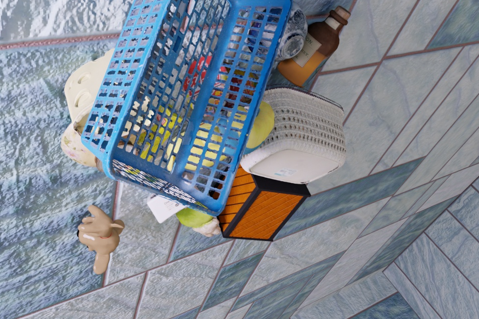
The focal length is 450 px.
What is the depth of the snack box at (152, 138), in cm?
83.5
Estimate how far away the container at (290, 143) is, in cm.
92.5
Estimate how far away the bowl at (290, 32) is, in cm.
79.3
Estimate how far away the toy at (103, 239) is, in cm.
94.3
